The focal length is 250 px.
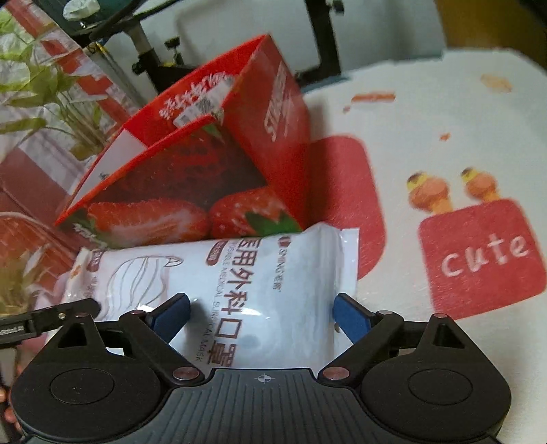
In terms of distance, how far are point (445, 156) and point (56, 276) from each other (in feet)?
2.469

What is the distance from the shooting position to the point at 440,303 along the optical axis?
132 millimetres

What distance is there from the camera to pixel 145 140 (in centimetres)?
41.9

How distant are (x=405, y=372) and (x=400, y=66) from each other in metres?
0.439

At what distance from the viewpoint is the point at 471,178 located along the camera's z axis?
0.158 meters

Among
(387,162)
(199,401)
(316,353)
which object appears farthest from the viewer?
(387,162)

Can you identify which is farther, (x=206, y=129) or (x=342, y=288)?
(x=342, y=288)

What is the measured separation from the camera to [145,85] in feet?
3.237

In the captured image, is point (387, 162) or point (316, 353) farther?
point (387, 162)

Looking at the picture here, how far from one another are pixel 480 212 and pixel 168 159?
231 mm

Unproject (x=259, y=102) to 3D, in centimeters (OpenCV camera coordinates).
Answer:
(-0.2, -10.2, 17.2)

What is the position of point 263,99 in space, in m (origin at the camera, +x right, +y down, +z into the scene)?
(0.001, -0.111, 0.180)

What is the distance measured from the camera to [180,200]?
190mm

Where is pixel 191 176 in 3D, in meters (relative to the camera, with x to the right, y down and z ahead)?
(-0.048, -0.043, 0.167)

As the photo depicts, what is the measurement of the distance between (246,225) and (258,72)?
0.437 ft

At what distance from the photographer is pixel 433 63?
0.868 feet

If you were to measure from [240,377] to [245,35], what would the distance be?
45.32 inches

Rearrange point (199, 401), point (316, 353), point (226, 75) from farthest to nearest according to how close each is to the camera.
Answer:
point (226, 75) > point (316, 353) > point (199, 401)

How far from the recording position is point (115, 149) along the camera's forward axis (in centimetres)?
37.9

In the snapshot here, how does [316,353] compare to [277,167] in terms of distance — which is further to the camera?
[277,167]

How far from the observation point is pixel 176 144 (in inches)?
5.64

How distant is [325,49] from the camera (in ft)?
1.995

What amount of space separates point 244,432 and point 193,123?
0.141 metres
